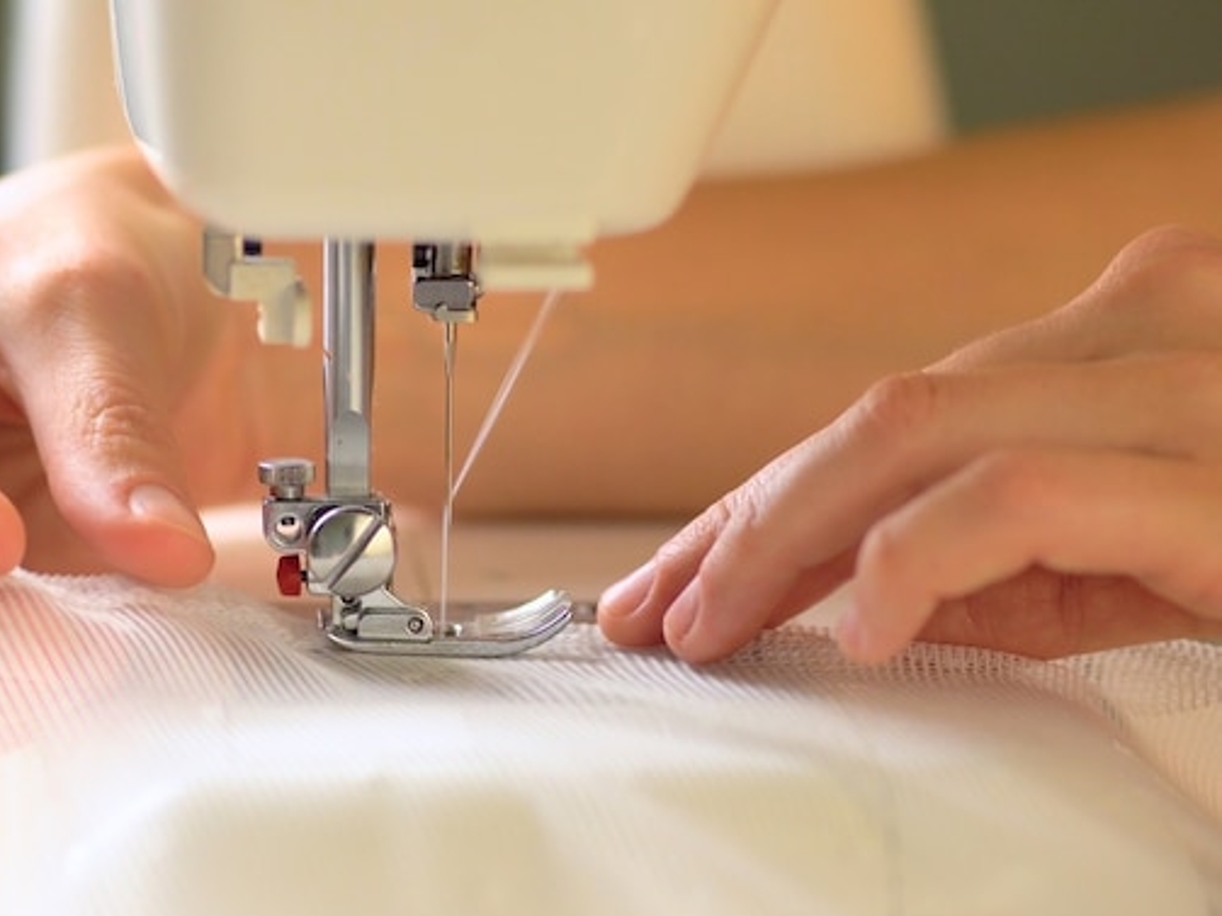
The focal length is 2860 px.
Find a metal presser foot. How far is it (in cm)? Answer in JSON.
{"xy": [368, 577], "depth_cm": 29.2}
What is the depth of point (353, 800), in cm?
25.1
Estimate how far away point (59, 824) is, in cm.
25.7
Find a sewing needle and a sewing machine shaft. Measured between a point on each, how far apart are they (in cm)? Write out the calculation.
Sewing needle: pixel (448, 472), depth ≈ 30.5 cm
Sewing machine shaft: pixel (351, 504), depth ≈ 29.1 cm
Gap in the image plane ≈ 1.0 cm
Depth gap = 30.5 - 29.1 = 1.4 cm
Total distance = √(gap in the image plane² + depth gap²) = √(1.0² + 1.4²) = 1.7 cm
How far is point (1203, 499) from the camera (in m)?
0.270
